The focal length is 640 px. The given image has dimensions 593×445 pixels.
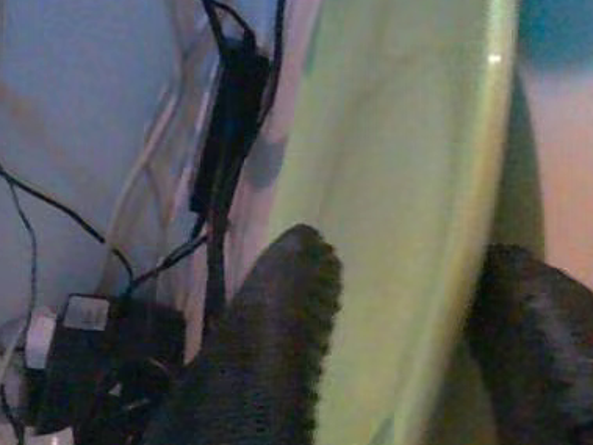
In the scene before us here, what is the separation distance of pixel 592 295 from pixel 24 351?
584 millimetres

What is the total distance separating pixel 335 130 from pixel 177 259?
349 millimetres

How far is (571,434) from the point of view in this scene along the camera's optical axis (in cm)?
6.3

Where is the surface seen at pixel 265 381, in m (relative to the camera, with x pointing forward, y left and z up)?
(0.067, 0.003, -0.017)

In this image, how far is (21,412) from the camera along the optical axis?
587mm

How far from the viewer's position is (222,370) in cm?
6.9

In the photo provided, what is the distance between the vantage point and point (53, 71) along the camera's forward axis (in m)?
0.505

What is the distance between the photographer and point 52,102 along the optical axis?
0.521 meters

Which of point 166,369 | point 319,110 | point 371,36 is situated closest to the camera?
point 371,36

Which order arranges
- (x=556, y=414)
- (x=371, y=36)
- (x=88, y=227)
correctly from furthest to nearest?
(x=88, y=227)
(x=371, y=36)
(x=556, y=414)

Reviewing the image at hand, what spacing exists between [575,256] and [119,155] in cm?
49.3

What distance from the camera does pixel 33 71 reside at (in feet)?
1.653

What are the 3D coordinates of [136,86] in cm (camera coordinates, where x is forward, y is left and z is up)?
(52.2, 12.7, 10.8)

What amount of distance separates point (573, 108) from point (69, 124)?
48.0 centimetres

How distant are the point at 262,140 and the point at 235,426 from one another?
0.386m

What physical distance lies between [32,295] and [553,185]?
607 mm

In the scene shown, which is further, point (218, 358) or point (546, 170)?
point (546, 170)

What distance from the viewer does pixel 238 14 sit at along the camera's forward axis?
495 mm

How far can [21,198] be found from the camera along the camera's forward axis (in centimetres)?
57.1

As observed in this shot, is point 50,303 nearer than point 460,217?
No

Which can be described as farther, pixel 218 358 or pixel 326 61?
pixel 326 61

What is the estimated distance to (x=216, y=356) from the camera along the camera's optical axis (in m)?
0.072

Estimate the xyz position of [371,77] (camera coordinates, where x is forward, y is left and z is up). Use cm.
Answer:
(22.1, -2.6, 5.0)
